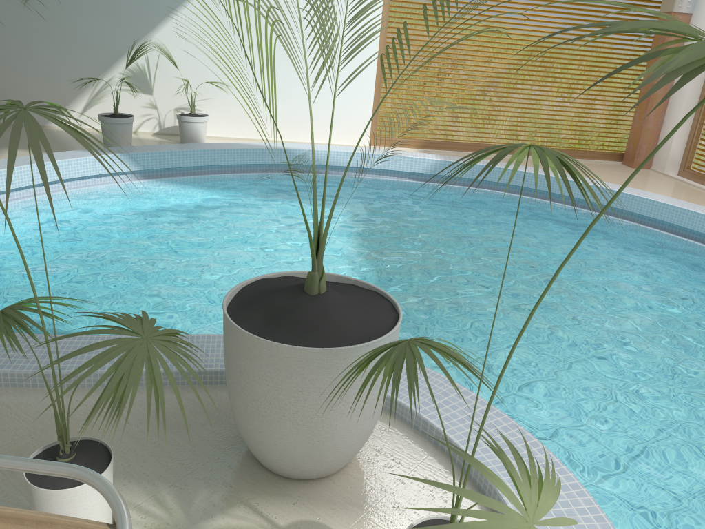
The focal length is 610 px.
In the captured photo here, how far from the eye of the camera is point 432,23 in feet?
51.6

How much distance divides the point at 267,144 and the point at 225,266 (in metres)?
3.53

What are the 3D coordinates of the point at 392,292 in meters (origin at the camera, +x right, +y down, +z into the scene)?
(0.31, 0.21, 4.70)

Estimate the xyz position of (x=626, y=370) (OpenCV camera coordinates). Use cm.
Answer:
(174, 67, 388)

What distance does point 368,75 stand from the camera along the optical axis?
8.51 metres

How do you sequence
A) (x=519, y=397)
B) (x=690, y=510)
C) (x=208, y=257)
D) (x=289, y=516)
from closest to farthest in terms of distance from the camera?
(x=289, y=516), (x=690, y=510), (x=519, y=397), (x=208, y=257)

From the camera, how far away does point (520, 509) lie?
1236 millimetres

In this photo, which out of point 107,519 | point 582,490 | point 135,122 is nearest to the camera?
point 107,519

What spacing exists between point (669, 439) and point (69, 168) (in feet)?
19.4

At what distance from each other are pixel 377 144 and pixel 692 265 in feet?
15.2

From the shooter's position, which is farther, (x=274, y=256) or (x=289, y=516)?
(x=274, y=256)

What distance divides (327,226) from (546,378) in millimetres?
2193

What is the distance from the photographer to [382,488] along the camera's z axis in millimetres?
2316

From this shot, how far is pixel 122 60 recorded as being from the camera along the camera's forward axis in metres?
8.00

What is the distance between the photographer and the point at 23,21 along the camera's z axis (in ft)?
25.2

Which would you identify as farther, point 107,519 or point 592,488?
point 592,488

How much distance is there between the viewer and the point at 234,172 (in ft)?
25.7

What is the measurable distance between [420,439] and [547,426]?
0.97 metres

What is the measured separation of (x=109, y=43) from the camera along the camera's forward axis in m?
7.91

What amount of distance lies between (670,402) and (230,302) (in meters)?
2.72

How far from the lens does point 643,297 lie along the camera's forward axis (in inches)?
199

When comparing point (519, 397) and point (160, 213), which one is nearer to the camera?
point (519, 397)

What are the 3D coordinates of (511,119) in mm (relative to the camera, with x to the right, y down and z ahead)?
(3965, -3621, 15255)
